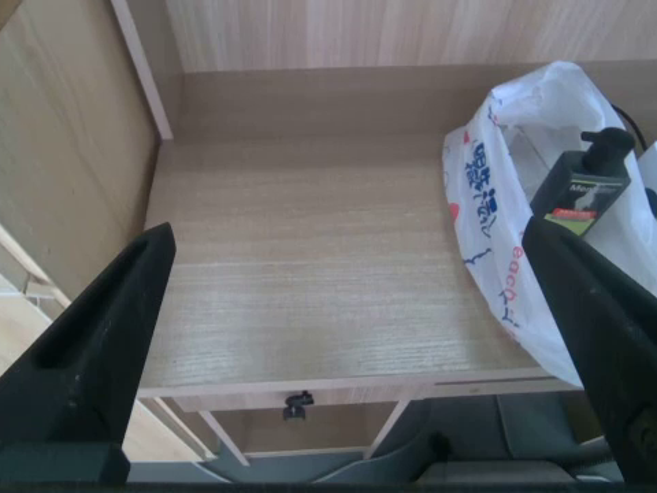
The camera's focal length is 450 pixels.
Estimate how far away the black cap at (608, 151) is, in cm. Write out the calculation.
Actual span ≈ 4.4 cm
Edges: (608, 128), (608, 174)
Span in the image = 174 - 128 = 46 px
Depth = focal length · actual span / span in the image = 450 · 4.4 / 46 = 43.0 cm
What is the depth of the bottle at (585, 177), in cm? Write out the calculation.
Actual span ≈ 7.2 cm
Edges: (560, 156), (614, 201)
Span in the image = √((614 - 560)² + (201 - 156)²) = 70 px
Depth = focal length · actual span / span in the image = 450 · 7.2 / 70 = 46.3 cm
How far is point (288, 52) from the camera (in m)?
0.65
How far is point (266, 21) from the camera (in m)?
0.61
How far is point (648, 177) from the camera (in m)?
0.51
